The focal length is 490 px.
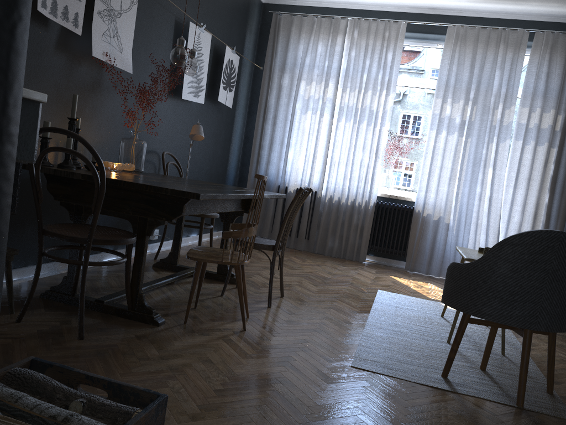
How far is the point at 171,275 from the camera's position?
3431 millimetres

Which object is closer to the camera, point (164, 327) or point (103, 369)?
point (103, 369)

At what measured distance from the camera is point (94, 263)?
226cm

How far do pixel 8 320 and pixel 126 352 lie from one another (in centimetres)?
64

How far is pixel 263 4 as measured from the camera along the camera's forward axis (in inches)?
241

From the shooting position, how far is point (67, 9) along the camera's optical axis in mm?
2841

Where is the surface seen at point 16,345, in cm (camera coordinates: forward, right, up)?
(204, -111, -52)

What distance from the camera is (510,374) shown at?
103 inches

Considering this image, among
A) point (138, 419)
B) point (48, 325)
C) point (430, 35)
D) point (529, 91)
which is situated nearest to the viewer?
point (138, 419)

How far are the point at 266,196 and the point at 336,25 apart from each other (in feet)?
10.7

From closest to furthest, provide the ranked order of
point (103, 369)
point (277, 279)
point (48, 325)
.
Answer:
point (103, 369) → point (48, 325) → point (277, 279)

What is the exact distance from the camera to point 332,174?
5.78 meters

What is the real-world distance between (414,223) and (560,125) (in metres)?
1.82

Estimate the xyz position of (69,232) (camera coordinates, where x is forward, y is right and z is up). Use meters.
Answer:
(2.32, -1.01, -0.06)

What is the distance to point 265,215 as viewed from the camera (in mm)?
6062

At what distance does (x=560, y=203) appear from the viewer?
17.1ft

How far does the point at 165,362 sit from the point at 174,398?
33 centimetres

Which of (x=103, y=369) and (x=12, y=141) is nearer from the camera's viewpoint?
(x=12, y=141)

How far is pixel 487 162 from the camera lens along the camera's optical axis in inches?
209

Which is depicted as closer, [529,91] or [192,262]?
[192,262]

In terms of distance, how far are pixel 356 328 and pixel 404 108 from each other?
12.1 ft

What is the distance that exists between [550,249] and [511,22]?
426cm

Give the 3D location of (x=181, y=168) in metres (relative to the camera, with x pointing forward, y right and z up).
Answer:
(4.43, -0.92, 0.47)
